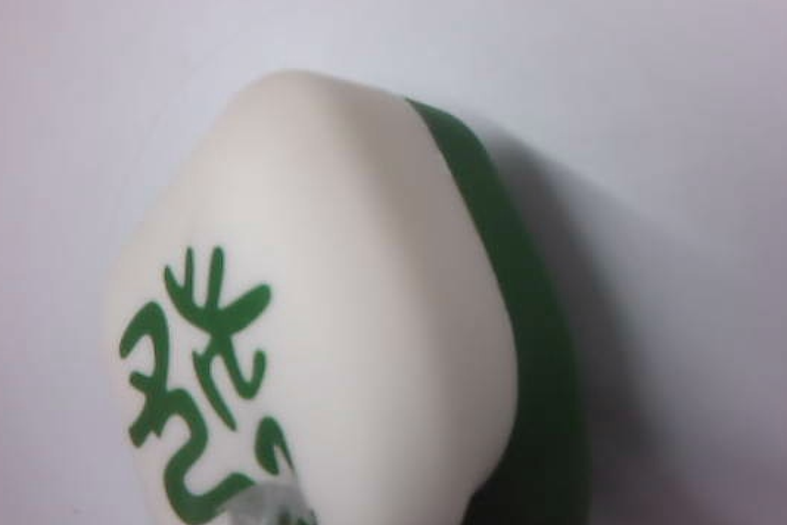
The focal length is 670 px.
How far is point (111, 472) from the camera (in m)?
0.229
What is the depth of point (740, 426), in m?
0.134
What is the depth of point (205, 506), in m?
0.115
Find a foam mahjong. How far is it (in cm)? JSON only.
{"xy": [355, 375], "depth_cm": 9.4}
